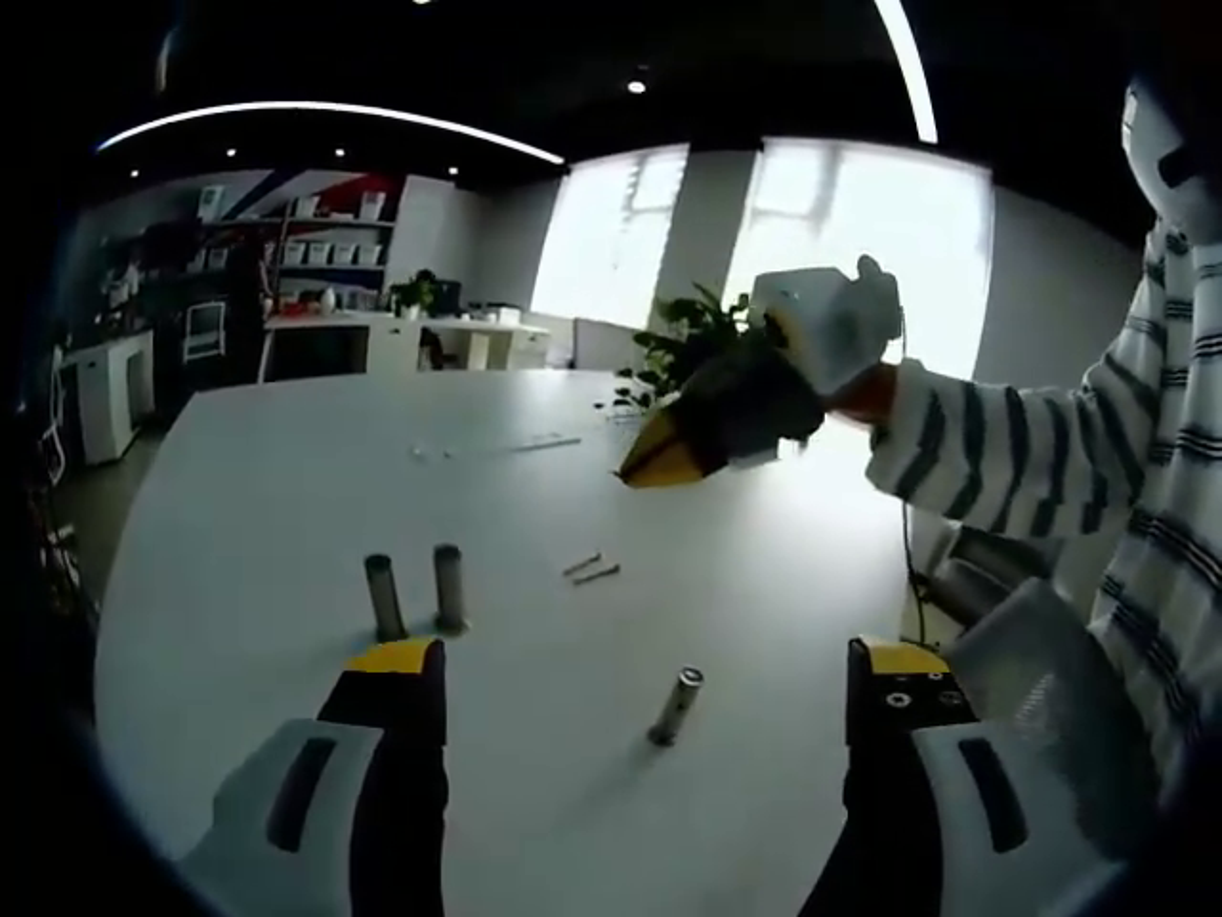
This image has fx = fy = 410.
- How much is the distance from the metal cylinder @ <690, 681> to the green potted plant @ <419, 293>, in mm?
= 3451
